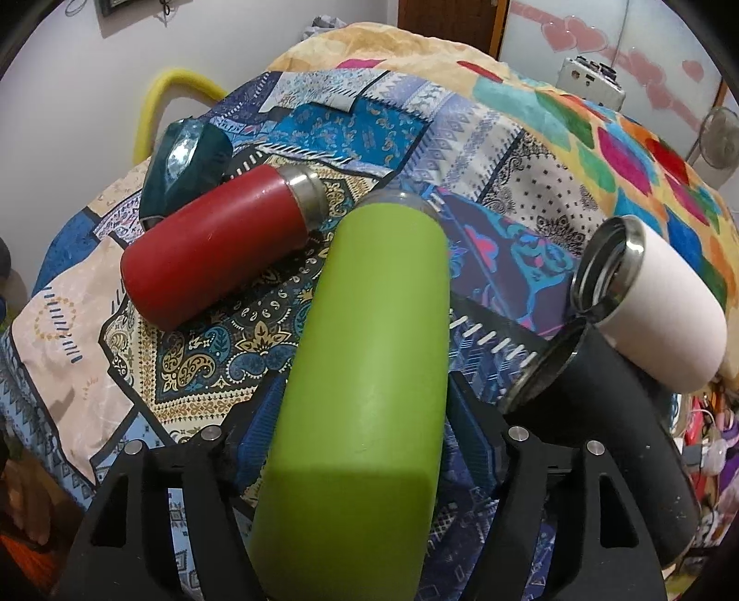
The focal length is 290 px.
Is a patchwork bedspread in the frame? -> yes
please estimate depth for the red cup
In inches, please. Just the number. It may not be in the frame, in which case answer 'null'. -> 5.1
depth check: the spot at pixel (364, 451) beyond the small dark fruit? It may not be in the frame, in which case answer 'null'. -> null
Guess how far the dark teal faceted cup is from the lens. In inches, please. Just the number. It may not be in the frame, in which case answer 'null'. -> 6.4
